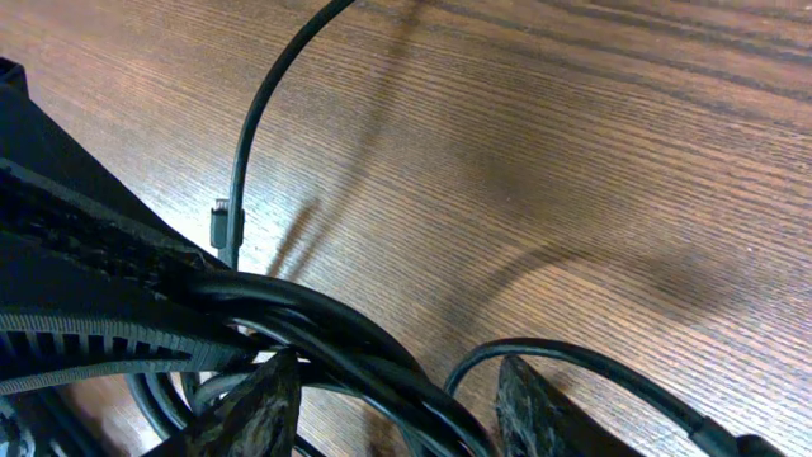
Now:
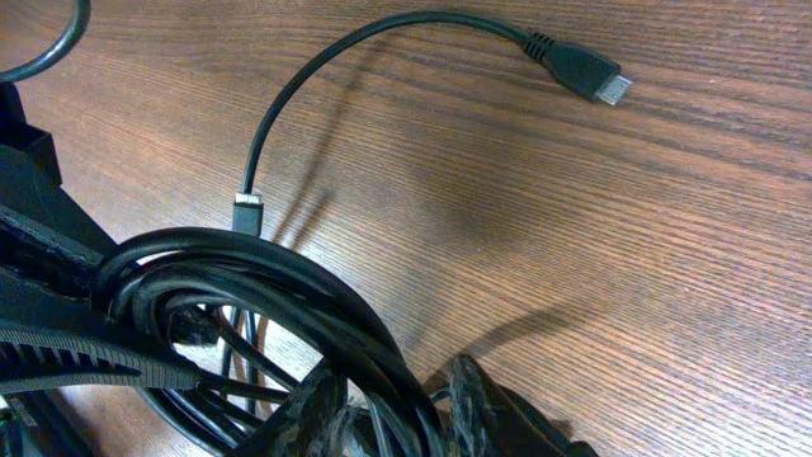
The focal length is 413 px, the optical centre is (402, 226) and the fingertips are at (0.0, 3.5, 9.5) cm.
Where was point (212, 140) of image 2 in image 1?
[200, 68]
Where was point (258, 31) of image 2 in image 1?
out of view
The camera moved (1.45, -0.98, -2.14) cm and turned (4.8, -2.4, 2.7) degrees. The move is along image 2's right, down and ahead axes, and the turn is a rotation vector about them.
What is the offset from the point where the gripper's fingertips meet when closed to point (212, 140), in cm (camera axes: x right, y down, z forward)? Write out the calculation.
Match in image 1: (200, 68)
Lens distortion: small
With the camera's turn undone = (200, 68) rotated by (-4.8, 2.4, -2.7) degrees = (220, 118)
Shift in y = 118 - 140 = -22 px
Pixels from centre = 118 - 226 = -108 px
Depth = (focal length * move down - pixels from centre * move ahead) / shift = (413 * (-0.98) - (-108) * (-2.14)) / (-22) = (-404.74 - 231.12) / (-22) = -635.86 / (-22) = 28.9 cm
Right of the camera = (x - centre x) * depth / focal length = (212 - 402) * 28.9 / 413 = -13.3 cm
Down from the camera = (y - centre y) * depth / focal length = (140 - 226) * 28.9 / 413 = -6.0 cm
From the fingertips = (right, down, depth) - fingertips = (-13.3, -6.0, 28.9) - (0.0, 3.5, 9.5) = (-13.3, -9.5, 19.4) cm
Between the fingers? no
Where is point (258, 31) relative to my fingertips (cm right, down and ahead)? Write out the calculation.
Match in image 1: out of view, so can't triangulate
Depth ~ 26.4 cm
Right of the camera ~ -9.3 cm
Down from the camera ~ -12.6 cm
From the fingertips = (right, down, depth) - fingertips = (-9.3, -12.6, 26.4) - (0.0, 3.5, 9.5) = (-9.3, -16.1, 16.9) cm
Between the fingers? no
